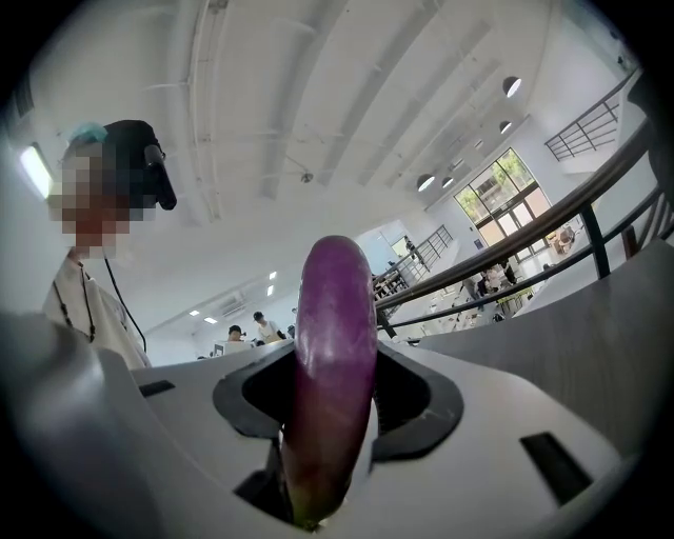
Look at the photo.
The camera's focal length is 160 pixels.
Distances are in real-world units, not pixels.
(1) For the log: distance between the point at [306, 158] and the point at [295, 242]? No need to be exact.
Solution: about 6 ft
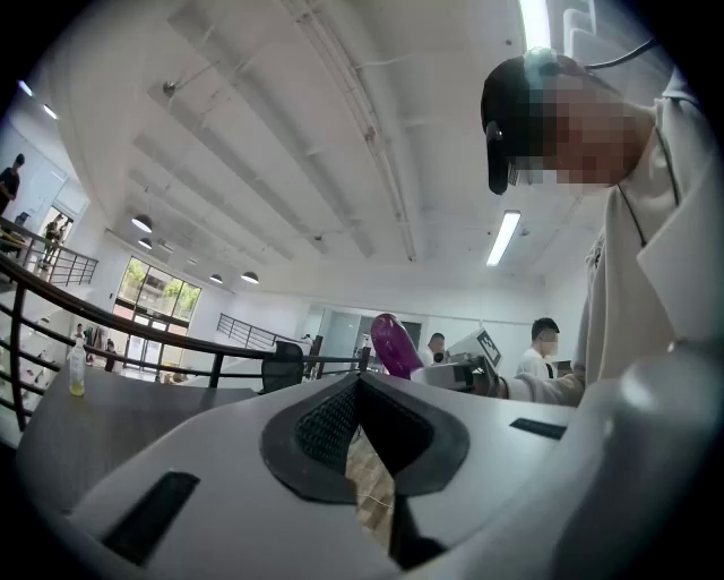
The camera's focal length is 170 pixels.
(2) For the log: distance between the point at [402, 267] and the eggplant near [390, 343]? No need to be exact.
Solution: about 13 ft
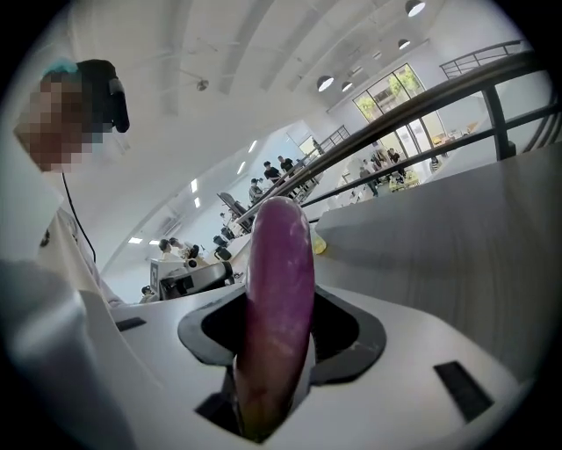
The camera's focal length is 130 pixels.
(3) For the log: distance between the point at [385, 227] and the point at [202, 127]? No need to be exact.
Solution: about 11 ft
